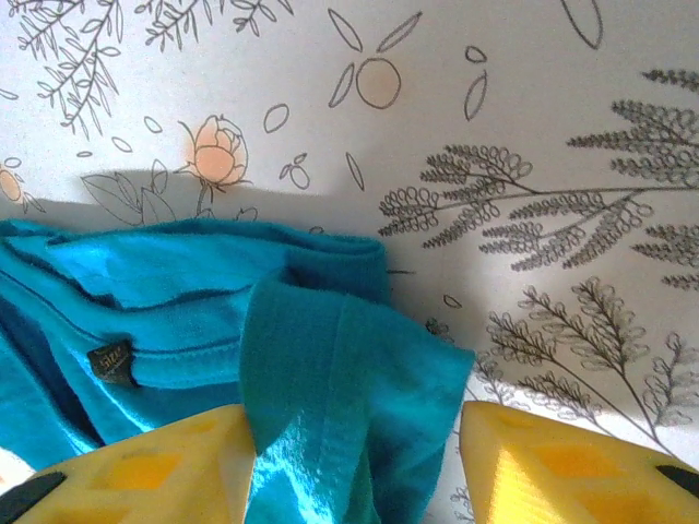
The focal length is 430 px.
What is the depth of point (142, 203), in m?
0.128
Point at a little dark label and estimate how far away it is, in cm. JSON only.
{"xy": [110, 361], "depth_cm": 13.0}
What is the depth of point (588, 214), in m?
0.076
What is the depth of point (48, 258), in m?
0.142
